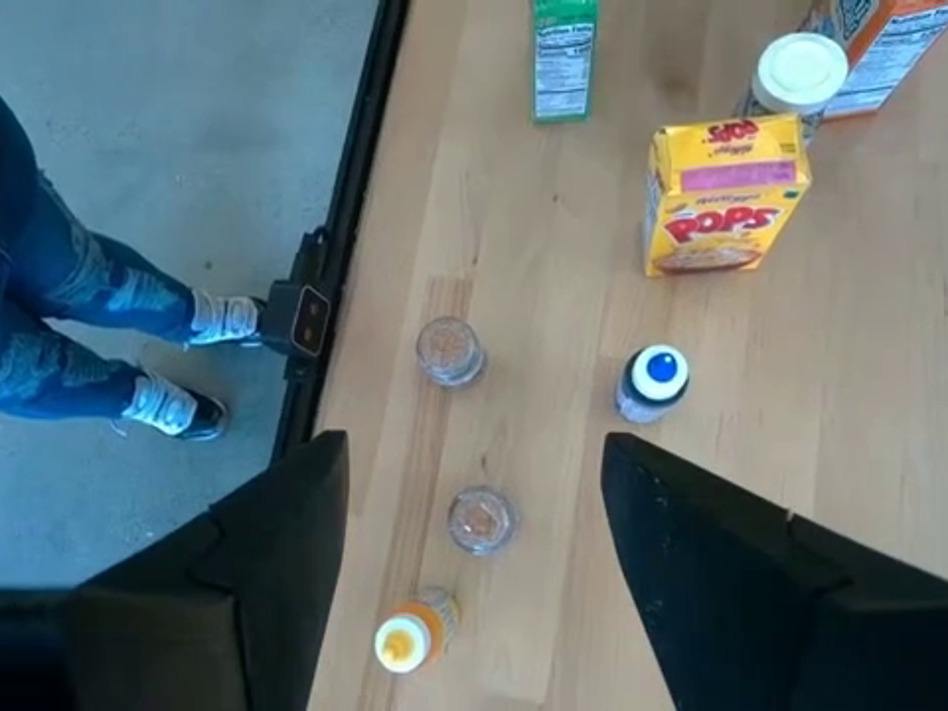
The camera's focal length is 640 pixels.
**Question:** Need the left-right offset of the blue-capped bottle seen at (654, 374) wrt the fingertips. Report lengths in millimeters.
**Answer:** 110 mm to the right.

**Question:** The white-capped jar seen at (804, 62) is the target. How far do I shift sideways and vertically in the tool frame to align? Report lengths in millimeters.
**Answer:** Move the gripper 198 mm to the right and 82 mm up.

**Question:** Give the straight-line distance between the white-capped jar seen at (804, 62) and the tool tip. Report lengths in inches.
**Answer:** Something like 14.0 in.

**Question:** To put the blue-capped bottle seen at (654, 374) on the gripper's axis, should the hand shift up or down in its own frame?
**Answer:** The gripper should go down.

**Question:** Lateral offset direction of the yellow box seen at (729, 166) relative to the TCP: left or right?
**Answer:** It's right for the yellow box seen at (729, 166).

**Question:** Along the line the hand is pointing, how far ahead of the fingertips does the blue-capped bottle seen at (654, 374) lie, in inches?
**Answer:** About 8.3 in, forward only.

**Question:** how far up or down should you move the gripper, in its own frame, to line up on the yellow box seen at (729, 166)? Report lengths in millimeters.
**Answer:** For the arm to point straight at the yellow box seen at (729, 166), its up/down shift in the gripper's frame is 30 mm up.

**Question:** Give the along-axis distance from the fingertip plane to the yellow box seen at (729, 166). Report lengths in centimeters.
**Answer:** About 24.0 cm, forward only.

